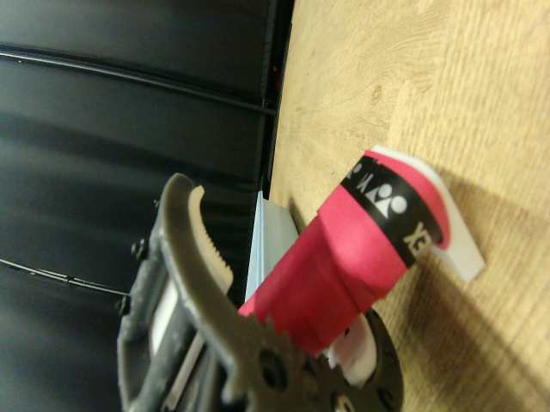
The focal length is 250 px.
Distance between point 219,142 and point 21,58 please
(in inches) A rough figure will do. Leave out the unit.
22
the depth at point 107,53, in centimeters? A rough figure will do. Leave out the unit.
69
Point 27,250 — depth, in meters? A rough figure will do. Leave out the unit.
0.72
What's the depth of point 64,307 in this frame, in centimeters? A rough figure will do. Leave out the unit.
69
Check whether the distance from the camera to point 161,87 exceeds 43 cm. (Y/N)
Y.
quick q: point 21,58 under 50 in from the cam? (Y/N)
Y.
